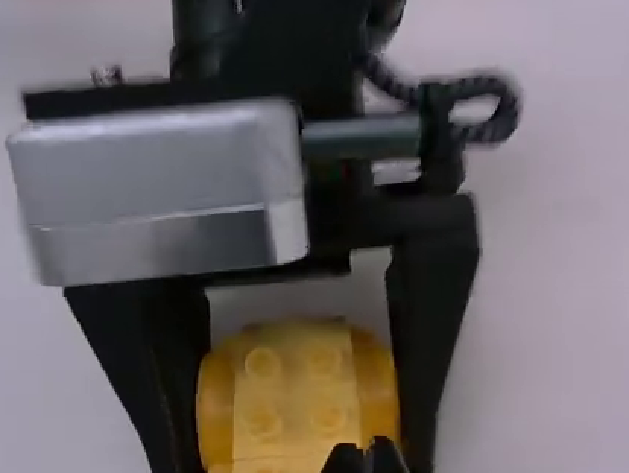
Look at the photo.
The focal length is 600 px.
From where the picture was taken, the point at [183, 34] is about 16.3 centimeters away.
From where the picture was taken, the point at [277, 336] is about 16.6 centimeters away.
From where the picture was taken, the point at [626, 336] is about 20.2 centimeters away.
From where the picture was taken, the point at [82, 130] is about 8.8 centimeters away.
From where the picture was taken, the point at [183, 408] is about 15.5 centimeters away.
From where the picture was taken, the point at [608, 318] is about 20.8 centimeters away.
